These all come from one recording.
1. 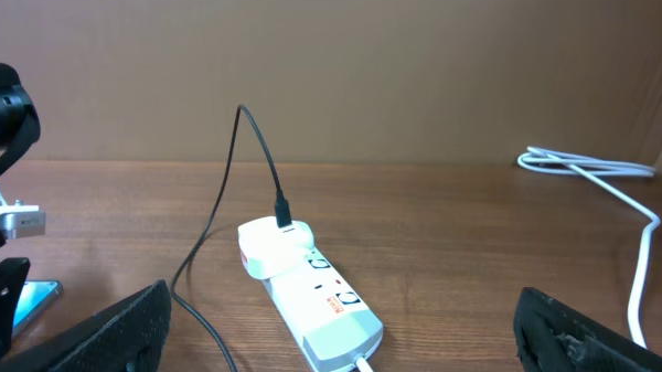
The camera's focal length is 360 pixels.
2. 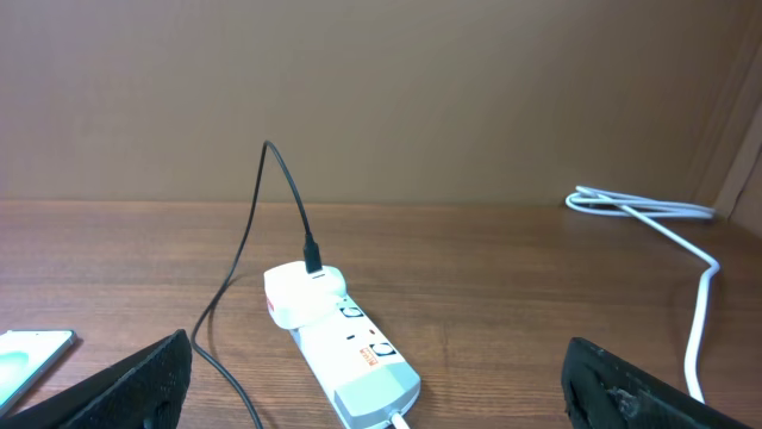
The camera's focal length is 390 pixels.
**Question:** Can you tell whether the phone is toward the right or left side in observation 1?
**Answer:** left

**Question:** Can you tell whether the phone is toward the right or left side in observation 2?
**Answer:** left

